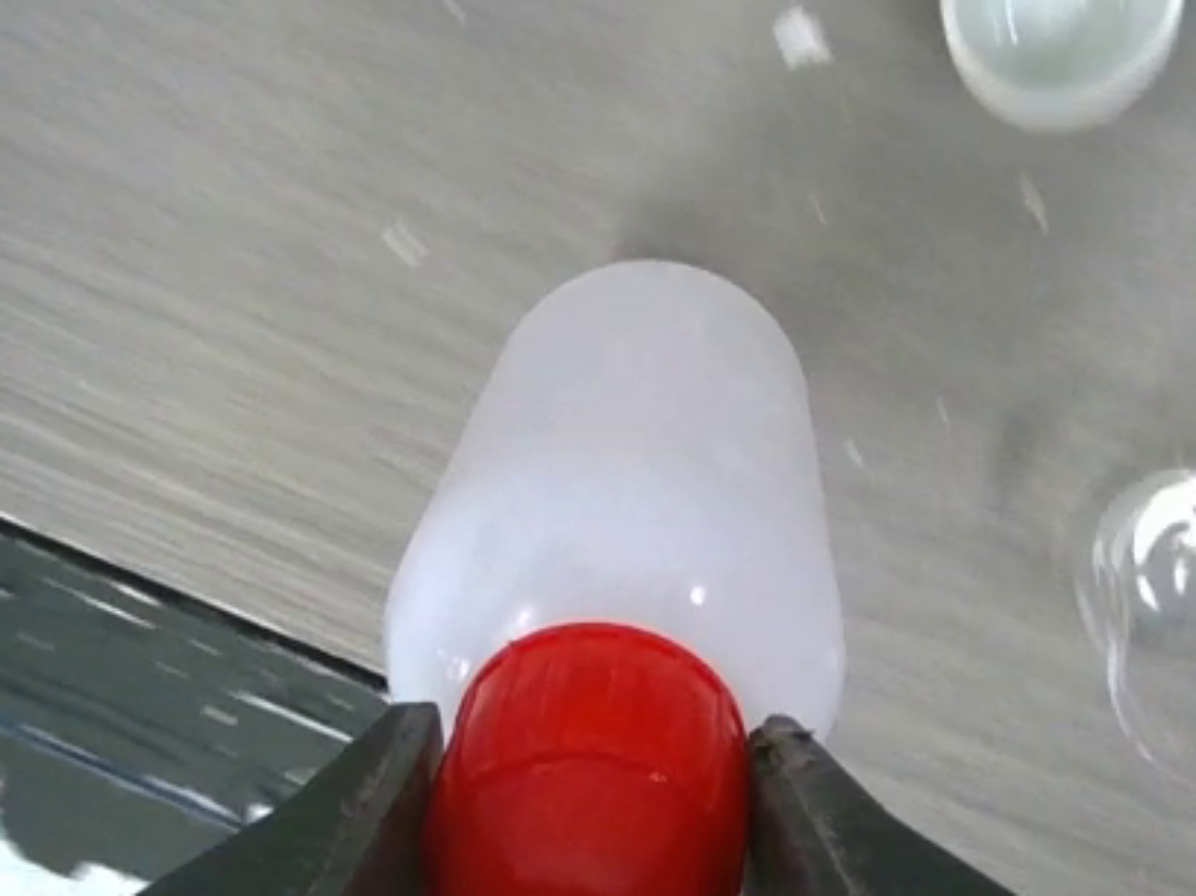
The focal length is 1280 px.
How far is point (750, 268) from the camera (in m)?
0.305
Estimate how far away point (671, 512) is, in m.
0.164
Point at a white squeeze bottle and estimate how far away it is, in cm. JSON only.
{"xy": [612, 615], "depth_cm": 14.9}
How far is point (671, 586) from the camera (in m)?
0.155
